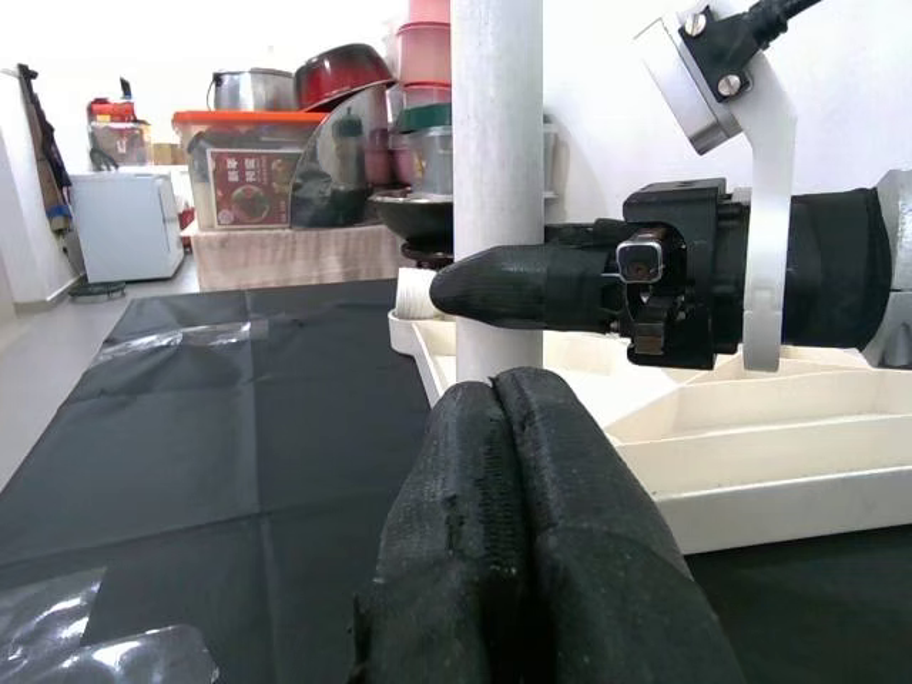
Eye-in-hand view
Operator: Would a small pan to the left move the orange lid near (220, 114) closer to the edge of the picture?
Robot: No
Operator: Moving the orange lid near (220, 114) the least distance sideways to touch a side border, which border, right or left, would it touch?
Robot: Left
